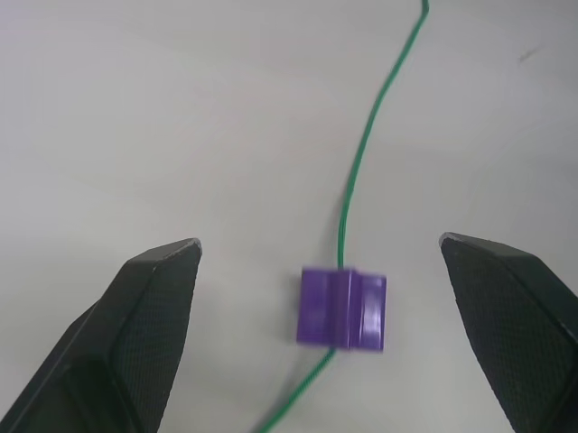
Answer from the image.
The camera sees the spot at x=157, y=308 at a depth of 7.0 cm.
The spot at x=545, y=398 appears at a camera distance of 6.0 cm.
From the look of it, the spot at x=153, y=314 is 6.9 cm from the camera.
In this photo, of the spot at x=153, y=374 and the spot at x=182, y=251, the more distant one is the spot at x=182, y=251.
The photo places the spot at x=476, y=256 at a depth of 8.2 cm.
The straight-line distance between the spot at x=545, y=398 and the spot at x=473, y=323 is 2.4 cm.
